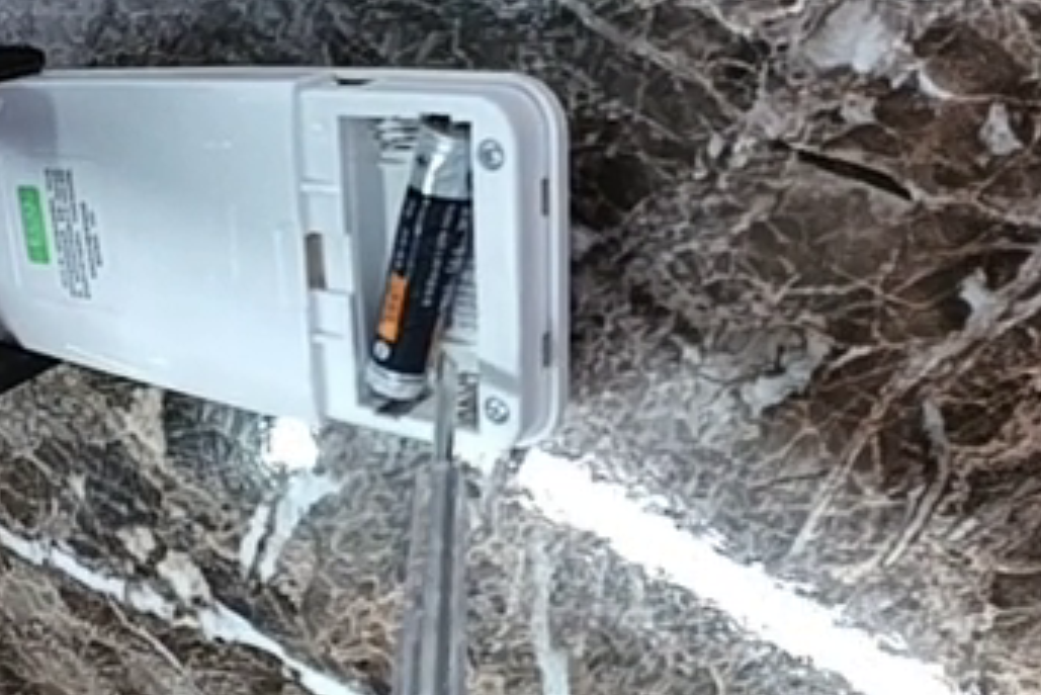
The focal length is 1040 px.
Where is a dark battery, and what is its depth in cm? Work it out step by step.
Pixel: (435, 213)
Edges: (395, 404), (457, 129)
Apparent size = sqrt((457 - 395)^2 + (404 - 129)^2) = 282 px
Physical size ≈ 4.2 cm
Depth = focal length * physical size / apparent size = 1040 * 4.2 / 282 = 15.5 cm
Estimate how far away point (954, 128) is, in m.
0.13
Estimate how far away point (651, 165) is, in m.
0.15
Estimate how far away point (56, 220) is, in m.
0.18
